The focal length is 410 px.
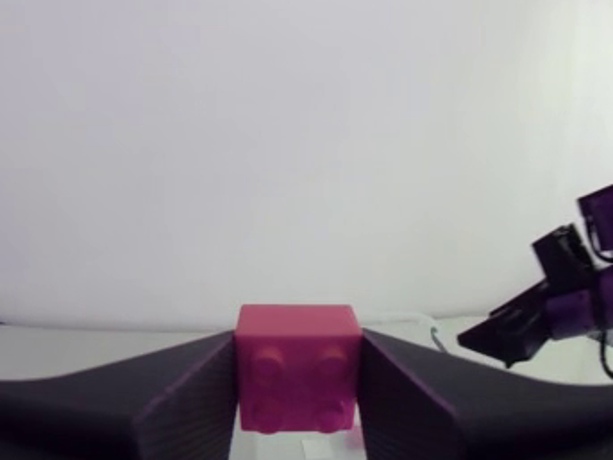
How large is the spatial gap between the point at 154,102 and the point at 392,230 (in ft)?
1.726

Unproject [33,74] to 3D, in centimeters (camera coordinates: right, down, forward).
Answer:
(-46.1, -26.5, 53.6)

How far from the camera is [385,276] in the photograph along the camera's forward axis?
2.848 feet

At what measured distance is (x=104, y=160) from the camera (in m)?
0.626

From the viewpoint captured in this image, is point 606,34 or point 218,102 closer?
point 218,102

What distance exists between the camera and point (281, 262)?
30.99 inches

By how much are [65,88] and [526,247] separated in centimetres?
111.7

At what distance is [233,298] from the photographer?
30.85 inches

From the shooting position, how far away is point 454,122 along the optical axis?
0.789m

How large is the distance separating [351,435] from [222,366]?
553 mm

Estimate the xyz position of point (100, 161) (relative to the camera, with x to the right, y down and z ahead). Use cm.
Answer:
(-35.2, -11.7, 62.5)

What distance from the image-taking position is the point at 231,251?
0.750m

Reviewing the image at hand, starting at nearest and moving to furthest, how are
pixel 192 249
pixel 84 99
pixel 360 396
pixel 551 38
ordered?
pixel 360 396 → pixel 84 99 → pixel 192 249 → pixel 551 38

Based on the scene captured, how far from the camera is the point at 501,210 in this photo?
2.970 ft

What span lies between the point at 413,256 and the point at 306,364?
812 mm

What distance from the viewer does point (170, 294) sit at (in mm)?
745

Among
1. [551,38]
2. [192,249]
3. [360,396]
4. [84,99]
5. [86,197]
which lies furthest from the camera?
[551,38]

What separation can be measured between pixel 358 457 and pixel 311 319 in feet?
1.684

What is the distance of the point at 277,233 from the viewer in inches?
30.09

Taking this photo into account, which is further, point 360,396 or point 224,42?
point 224,42

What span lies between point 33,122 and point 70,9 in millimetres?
203

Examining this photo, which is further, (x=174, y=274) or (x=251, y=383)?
(x=174, y=274)

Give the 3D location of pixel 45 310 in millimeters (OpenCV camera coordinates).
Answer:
(-520, 161, 678)
